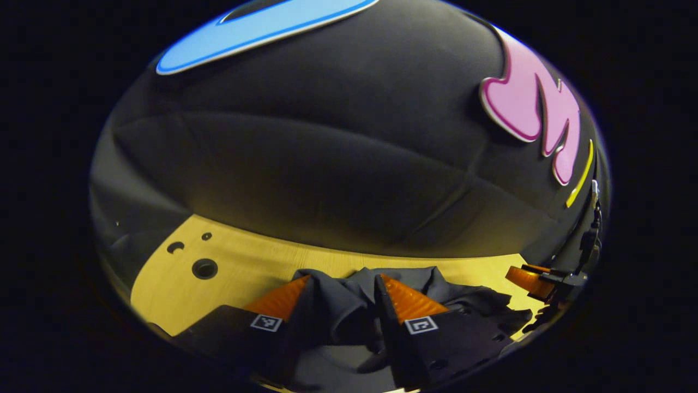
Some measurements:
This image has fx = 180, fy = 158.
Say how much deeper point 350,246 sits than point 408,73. 8.0in
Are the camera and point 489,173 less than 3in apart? no
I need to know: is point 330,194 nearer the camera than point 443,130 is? no
